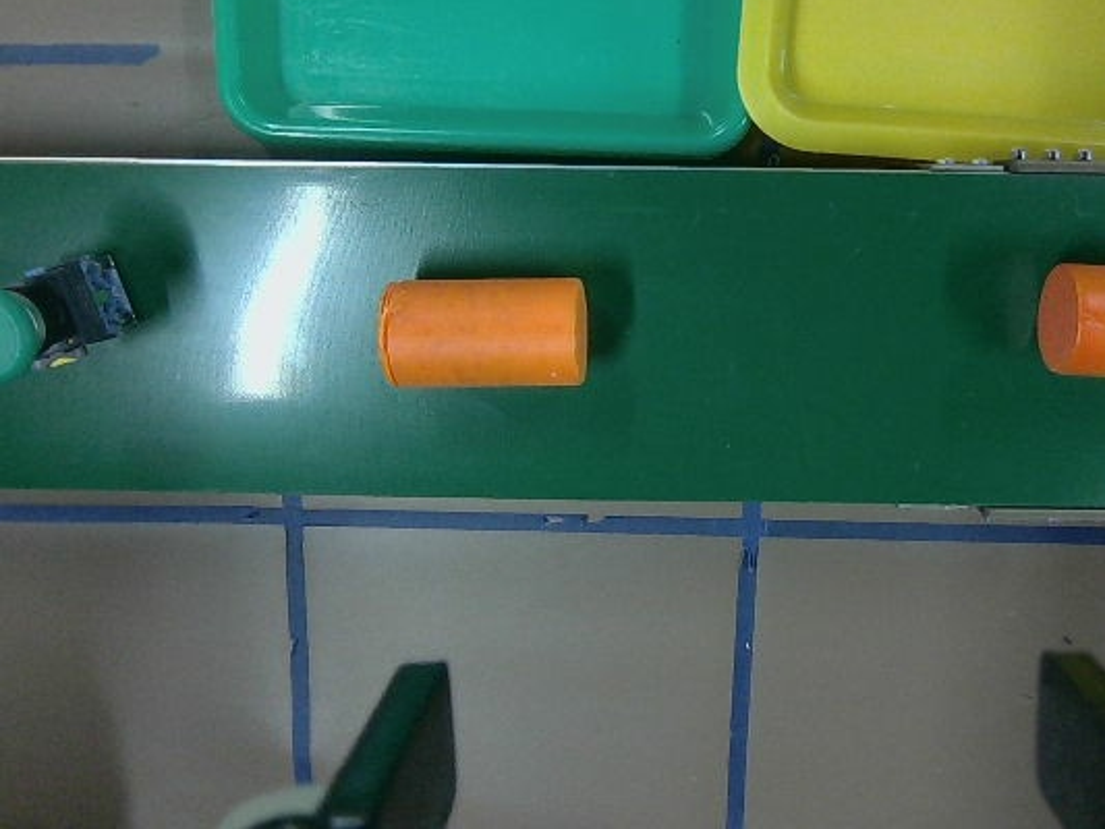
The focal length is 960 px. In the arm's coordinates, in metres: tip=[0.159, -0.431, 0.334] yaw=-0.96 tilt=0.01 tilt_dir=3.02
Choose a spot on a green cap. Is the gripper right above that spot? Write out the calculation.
Green cap: at (21, 320)
Going straight down, the gripper lands at: (702, 388)
Offset right in the picture ~ -0.267 m
Offset up in the picture ~ 0.042 m
Picture right, in the arm's axes = (cos(yaw), sin(yaw)) = (cos(-0.96), sin(-0.96)) = (0.574, -0.819)
Picture up, in the arm's axes = (-sin(yaw), cos(yaw)) = (0.819, 0.574)
Move = offset right * picture right + offset up * picture up = -0.267 * (0.574, -0.819) + 0.042 * (0.819, 0.574) = (-0.119, 0.243) m
New position = tip + move = (0.159, -0.431) + (-0.119, 0.243) = (0.040, -0.188) m
Distance to move = sqrt((-0.119)**2 + 0.243**2) = 0.271 m
Lined up (within 0.02 m)? 0.271 >= 0.02, so no
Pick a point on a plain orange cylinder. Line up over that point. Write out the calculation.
Plain orange cylinder: at (448, 332)
Going straight down, the gripper lands at: (702, 388)
Offset right in the picture ~ -0.102 m
Offset up in the picture ~ 0.032 m
Picture right, in the arm's axes = (cos(yaw), sin(yaw)) = (cos(-0.96), sin(-0.96)) = (0.574, -0.819)
Picture up, in the arm's axes = (-sin(yaw), cos(yaw)) = (0.819, 0.574)
Move = offset right * picture right + offset up * picture up = -0.102 * (0.574, -0.819) + 0.032 * (0.819, 0.574) = (-0.032, 0.102) m
New position = tip + move = (0.159, -0.431) + (-0.032, 0.102) = (0.127, -0.329) m
Distance to move = sqrt((-0.032)**2 + 0.102**2) = 0.107 m
Lined up to begin with (within 0.02 m)? 0.107 >= 0.02, so no
